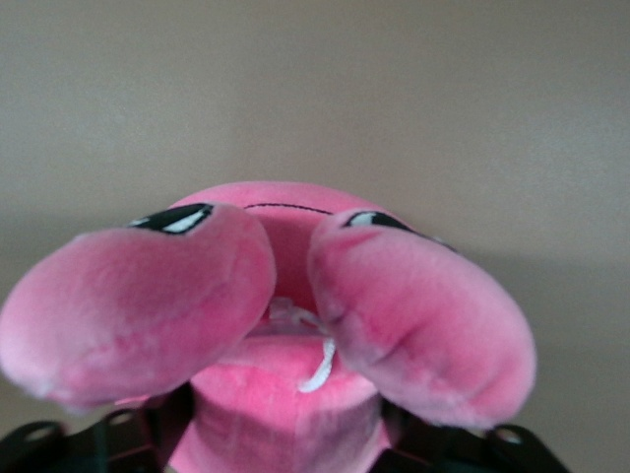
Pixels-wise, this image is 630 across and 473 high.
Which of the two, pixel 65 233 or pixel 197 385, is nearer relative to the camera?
pixel 197 385

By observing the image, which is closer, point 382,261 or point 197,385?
point 382,261

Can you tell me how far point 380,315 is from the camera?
0.084m

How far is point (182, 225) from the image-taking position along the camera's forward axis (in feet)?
0.328

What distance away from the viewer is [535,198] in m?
0.247

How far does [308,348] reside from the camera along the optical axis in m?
0.127

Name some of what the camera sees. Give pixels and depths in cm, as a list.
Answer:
- bright pink plush toy (285, 306): 12.8 cm

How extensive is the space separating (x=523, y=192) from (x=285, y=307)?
19.5cm

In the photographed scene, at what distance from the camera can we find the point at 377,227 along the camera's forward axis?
0.100 meters

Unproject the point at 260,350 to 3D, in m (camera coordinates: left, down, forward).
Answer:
(0.019, 0.038, 0.128)

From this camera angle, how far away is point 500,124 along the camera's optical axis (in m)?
0.243

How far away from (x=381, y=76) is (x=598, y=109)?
0.140 m

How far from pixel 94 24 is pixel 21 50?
2.00 inches

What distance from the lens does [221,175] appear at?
0.820 ft

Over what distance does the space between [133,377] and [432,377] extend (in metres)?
0.063

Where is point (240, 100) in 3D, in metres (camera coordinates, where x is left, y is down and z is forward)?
(0.049, -0.089, 0.244)

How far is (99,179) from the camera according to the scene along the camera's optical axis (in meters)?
0.252
